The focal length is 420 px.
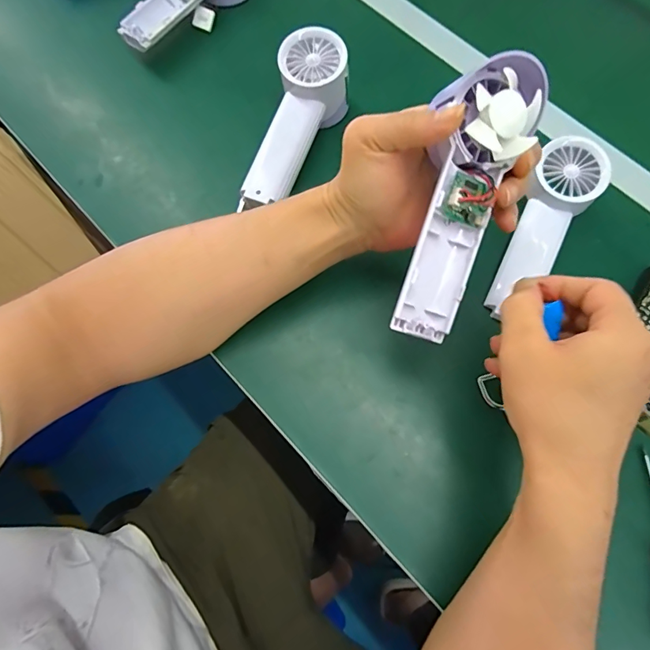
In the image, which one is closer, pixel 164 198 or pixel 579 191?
pixel 579 191

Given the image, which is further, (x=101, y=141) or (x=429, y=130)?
(x=101, y=141)

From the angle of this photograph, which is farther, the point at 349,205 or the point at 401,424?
the point at 401,424

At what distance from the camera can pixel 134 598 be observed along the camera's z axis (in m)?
0.355

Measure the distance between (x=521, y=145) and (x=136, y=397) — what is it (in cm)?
103.4

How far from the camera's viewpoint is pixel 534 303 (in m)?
0.248

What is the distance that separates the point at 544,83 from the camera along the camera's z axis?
0.247m

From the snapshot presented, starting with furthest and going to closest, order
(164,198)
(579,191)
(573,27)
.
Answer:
(573,27)
(164,198)
(579,191)

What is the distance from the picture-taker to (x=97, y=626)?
1.080 ft

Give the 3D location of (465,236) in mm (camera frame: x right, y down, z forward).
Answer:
(96, -60, 282)

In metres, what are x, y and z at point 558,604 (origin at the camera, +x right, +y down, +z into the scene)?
(0.119, 0.142, 0.206)

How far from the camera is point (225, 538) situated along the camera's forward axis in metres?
0.482

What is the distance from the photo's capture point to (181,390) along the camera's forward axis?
1076mm

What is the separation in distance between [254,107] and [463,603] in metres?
0.451

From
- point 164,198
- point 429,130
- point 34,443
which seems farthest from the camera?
point 34,443

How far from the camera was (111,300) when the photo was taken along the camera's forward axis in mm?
305

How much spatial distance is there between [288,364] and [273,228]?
11.2 cm

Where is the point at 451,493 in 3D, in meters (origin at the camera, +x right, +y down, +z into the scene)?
(0.098, 0.130, 0.317)

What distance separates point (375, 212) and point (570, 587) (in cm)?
24.9

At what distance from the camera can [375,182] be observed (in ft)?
0.934

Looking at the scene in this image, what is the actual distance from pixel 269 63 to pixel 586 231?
0.359 meters

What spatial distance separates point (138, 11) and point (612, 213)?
1.745 feet

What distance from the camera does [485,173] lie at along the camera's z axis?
270 mm
